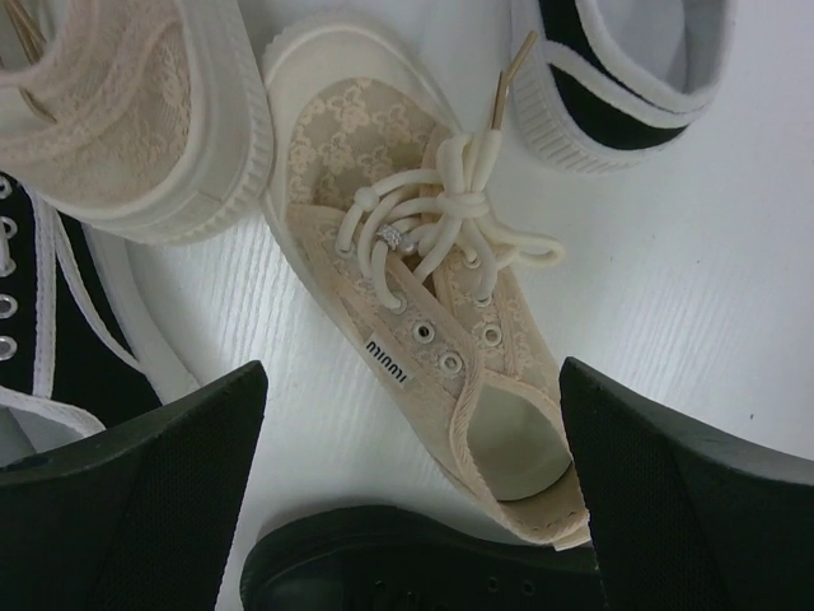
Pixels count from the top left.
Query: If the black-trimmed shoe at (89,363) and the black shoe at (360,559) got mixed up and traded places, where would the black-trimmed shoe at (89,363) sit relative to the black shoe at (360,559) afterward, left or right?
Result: right
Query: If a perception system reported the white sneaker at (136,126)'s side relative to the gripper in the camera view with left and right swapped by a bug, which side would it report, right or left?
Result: right
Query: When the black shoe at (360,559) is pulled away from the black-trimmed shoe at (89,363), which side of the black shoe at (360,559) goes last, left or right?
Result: left
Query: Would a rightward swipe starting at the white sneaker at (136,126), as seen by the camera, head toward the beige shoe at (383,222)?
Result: yes
